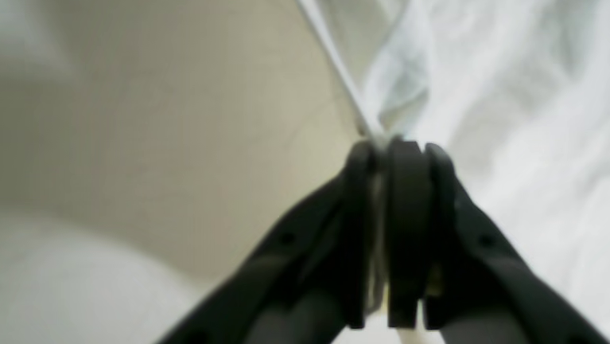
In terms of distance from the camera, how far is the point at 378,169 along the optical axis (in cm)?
10.2

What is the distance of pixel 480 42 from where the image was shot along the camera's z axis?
0.149 metres

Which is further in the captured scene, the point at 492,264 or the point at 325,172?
the point at 325,172

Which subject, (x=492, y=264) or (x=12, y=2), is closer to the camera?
(x=492, y=264)

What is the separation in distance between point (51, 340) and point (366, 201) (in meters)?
0.105

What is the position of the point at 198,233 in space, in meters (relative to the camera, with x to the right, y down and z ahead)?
(-0.033, 0.020, 0.147)

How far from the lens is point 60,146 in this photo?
5.45 inches

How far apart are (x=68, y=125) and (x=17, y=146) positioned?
13 mm

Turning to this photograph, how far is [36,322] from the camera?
5.37 inches

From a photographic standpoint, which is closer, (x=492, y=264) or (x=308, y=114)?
(x=492, y=264)

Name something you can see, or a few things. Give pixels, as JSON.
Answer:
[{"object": "T-shirt", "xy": [588, 111]}]

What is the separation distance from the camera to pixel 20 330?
13.5 centimetres

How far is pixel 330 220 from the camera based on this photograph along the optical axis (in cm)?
9.1

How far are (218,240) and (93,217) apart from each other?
0.116ft

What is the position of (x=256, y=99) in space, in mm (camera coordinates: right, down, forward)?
(-15, -24, 151)

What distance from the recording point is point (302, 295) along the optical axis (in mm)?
78

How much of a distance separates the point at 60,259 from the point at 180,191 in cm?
3.7

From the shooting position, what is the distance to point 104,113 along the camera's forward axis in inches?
5.56
